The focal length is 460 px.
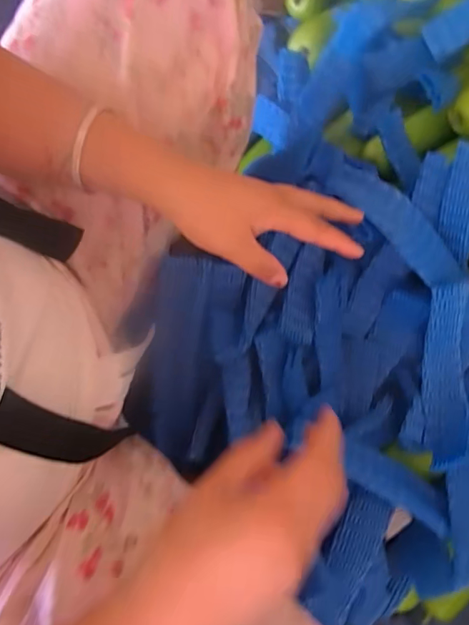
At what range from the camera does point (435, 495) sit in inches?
20.28

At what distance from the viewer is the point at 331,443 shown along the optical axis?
263 mm

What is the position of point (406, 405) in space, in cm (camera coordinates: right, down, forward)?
(21.5, 11.1, 54.1)

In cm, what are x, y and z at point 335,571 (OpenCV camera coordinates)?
(12.0, 28.6, 51.8)

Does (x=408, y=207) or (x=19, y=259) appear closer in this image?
(x=19, y=259)

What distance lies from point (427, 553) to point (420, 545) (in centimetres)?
1.1

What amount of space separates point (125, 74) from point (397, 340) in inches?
16.18

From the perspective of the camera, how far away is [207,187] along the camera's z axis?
327 mm

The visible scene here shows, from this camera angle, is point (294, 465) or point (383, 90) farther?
point (383, 90)

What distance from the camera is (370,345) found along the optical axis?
562 millimetres

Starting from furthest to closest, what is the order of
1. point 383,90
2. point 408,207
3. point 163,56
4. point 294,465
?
point 383,90 → point 408,207 → point 163,56 → point 294,465

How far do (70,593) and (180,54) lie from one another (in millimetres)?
383

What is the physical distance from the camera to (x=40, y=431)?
0.323 m

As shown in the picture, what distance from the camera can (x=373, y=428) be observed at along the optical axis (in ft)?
1.796

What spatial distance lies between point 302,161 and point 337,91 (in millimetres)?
192

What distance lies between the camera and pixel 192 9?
347 mm

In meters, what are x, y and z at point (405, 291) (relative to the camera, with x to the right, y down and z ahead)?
(0.212, -0.028, 0.529)

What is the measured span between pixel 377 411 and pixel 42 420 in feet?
1.270

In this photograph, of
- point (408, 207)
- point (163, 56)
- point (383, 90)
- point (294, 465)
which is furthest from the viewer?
point (383, 90)

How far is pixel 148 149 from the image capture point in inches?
12.65

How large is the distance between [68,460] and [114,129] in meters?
0.230

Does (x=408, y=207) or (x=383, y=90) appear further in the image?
(x=383, y=90)

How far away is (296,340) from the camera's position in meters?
0.495
